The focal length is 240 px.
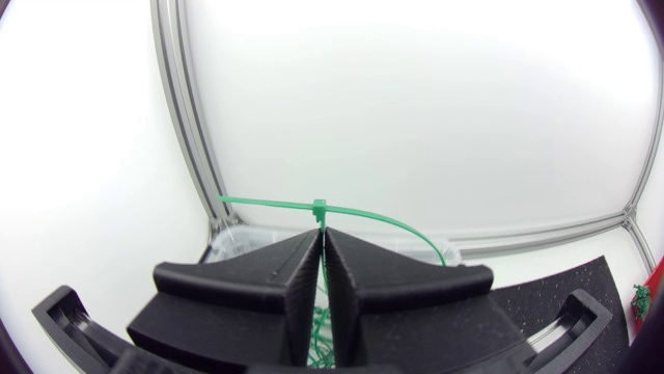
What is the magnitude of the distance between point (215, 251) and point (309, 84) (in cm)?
24.8

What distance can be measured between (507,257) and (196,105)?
2.161ft

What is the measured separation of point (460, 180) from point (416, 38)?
237 millimetres

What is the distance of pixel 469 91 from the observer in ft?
0.887

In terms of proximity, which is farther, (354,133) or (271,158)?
(271,158)

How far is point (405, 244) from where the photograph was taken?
0.246 m

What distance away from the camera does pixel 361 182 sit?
382mm

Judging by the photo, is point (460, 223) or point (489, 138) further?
point (460, 223)

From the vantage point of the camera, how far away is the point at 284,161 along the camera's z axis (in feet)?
1.258

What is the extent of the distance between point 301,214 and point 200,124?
24.5 cm

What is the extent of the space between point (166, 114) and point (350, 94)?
28.3 centimetres

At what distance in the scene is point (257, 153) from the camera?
1.256 ft

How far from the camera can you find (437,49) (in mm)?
251

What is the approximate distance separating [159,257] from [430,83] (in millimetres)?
473

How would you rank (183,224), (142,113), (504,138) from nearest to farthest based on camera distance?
(142,113) < (504,138) < (183,224)

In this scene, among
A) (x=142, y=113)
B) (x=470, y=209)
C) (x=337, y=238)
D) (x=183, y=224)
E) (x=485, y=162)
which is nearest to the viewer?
(x=337, y=238)

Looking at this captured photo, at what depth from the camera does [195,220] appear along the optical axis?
38.6 centimetres

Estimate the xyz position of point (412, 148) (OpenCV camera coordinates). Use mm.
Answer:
(135, -32, 334)

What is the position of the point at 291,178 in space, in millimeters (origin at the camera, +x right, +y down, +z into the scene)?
(-53, 15, 399)

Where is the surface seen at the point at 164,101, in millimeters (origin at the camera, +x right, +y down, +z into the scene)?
(-245, -106, 296)

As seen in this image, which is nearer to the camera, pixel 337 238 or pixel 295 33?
pixel 337 238

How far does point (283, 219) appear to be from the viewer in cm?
45.6

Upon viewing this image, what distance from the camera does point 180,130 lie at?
322mm
